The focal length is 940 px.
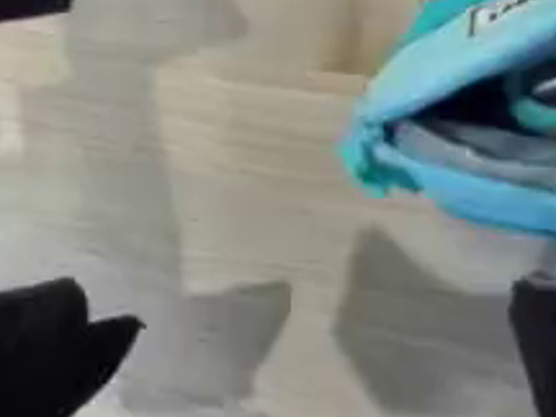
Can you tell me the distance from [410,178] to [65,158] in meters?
0.20

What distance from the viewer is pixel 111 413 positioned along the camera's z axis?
0.41m

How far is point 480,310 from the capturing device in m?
0.33

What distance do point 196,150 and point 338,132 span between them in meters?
0.06

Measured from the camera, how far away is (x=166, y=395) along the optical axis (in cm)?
39.2

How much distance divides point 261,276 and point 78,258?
9.1 cm

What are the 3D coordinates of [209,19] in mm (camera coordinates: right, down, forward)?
(-27, -76, 379)

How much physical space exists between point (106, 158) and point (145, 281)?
0.06 meters

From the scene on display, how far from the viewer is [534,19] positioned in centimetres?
24.0

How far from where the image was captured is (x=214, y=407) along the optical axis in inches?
14.99

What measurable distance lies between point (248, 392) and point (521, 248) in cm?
12.4

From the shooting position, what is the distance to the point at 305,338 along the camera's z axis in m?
0.36

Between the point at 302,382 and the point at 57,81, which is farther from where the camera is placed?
the point at 57,81

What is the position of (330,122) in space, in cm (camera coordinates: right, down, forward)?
(2.0, -3.2, 35.5)

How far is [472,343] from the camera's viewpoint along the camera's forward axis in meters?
0.33

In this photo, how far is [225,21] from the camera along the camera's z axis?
376 mm

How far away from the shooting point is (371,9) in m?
0.35

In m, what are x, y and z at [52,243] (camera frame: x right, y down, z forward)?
(-0.100, 0.016, 0.419)

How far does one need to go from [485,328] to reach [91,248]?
17.5cm
